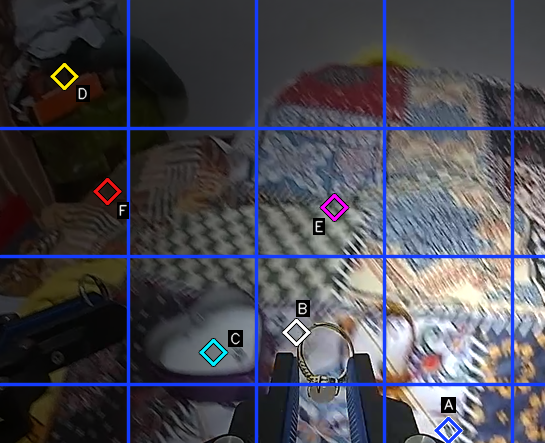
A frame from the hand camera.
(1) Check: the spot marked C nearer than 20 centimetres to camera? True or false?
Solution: false
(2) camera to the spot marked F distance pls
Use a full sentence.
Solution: From the viewpoint of this photo, the spot marked F is 114.7 centimetres away.
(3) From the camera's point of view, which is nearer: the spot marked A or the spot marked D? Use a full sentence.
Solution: Measured from the camera, the closer of the spot marked A and the spot marked D is the spot marked A.
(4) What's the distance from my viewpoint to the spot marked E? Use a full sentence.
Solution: In this image, the depth of the spot marked E is roughly 39.9 centimetres.
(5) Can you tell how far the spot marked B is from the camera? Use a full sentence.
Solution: The spot marked B appears at a camera distance of 32.1 centimetres.
